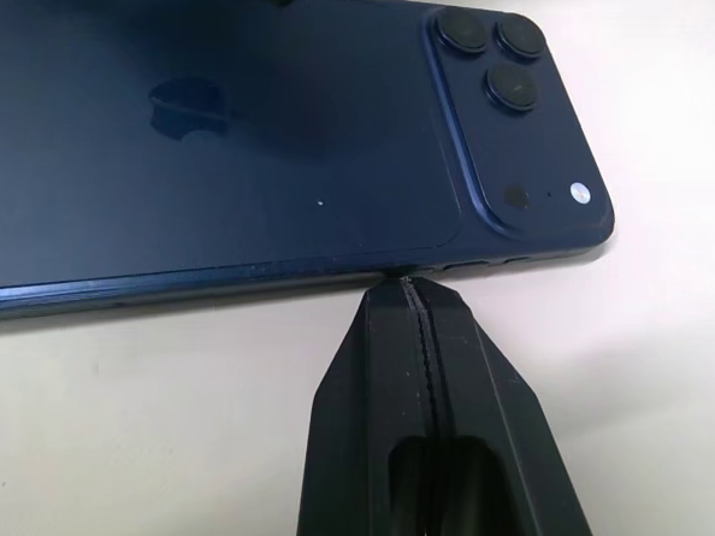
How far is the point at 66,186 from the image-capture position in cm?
8.4

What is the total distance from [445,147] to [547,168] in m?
0.025

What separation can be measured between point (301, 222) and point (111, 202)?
0.111 feet

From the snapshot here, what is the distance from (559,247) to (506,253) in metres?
0.014

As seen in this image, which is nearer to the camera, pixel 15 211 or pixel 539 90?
pixel 15 211

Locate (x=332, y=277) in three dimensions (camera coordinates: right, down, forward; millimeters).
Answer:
(-5, 2, 92)

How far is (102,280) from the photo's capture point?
80mm

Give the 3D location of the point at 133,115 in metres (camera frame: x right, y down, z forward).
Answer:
(-0.043, -0.030, 0.091)

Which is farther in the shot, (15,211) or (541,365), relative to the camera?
(541,365)

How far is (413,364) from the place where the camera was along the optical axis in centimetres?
6.6

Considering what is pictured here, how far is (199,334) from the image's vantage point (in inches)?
3.58

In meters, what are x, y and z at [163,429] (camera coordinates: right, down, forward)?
(-0.035, 0.029, 0.086)

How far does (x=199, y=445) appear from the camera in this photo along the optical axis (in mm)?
86

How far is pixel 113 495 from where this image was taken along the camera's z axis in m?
0.081

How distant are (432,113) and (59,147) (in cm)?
8.0

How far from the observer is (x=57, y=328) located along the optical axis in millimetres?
85

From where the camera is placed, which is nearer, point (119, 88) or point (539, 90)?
point (119, 88)

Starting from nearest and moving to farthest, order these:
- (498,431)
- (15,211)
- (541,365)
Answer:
(498,431), (15,211), (541,365)

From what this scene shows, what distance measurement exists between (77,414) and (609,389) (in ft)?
0.365

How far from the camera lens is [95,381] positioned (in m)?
0.085

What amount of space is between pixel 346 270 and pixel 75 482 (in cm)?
5.9

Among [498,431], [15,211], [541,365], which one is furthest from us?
[541,365]

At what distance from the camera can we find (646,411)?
0.359 feet
